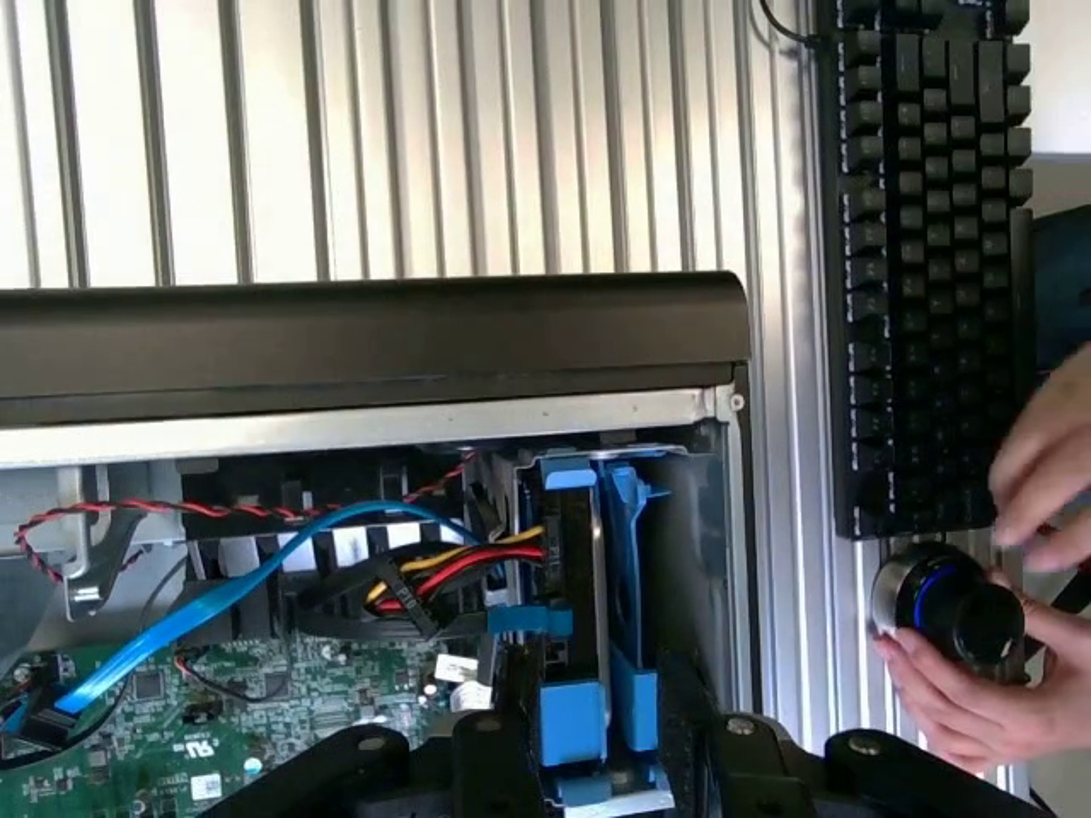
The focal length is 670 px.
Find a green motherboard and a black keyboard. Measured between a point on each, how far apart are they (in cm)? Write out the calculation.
Green motherboard: at (179, 745), depth ≈ 32.3 cm
Black keyboard: at (923, 92), depth ≈ 37.3 cm
Offset in the image plane ≈ 51.9 cm
Depth offset = 37.3 − 32.3 = 5.0 cm
Total distance = √(offset in the image plane² + depth offset²) = √(51.9² + 5.0²) = 52.1 cm
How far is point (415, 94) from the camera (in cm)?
35.7
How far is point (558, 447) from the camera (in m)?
0.223
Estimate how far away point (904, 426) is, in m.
0.377
